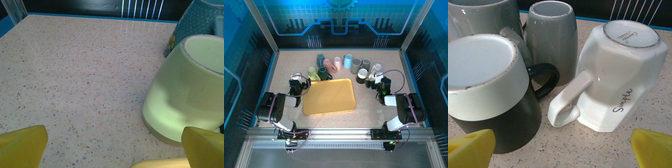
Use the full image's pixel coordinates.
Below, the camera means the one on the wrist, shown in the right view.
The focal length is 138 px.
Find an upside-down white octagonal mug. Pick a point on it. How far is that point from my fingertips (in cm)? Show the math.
Where the fingertips would meet: at (562, 136), depth ≈ 9.3 cm
Upside-down white octagonal mug: at (623, 77), depth ≈ 10.5 cm
Ahead = object depth − fingertip depth = 10.5 − 9.3 = 1.2 cm
Right of the fingertips ≈ 4.7 cm
Down from the fingertips ≈ -4.1 cm
Straight-line distance = √(ahead² + right² + down²) = √(1.2² + 4.7² + (-4.1)²) = 6.4 cm
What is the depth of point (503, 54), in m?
0.105
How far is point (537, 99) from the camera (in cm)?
17.0
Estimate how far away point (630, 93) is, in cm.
11.6
